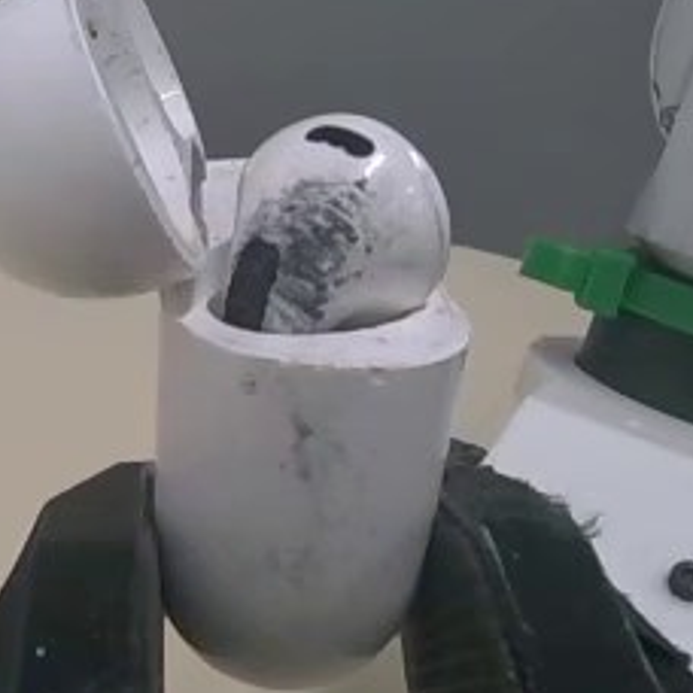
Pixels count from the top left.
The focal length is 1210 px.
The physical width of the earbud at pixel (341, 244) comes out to 1.4 cm.
